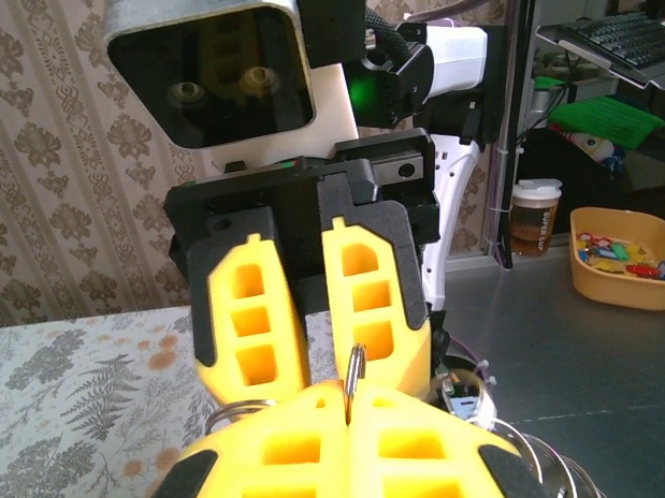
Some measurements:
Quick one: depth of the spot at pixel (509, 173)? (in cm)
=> 73.1 centimetres
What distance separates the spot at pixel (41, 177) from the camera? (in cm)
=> 68.3 centimetres
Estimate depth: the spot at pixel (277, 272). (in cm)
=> 12.0 centimetres
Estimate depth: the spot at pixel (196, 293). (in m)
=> 0.120 metres
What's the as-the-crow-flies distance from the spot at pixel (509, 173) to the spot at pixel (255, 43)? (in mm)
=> 721 millimetres
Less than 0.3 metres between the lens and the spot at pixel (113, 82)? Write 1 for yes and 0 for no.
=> 0
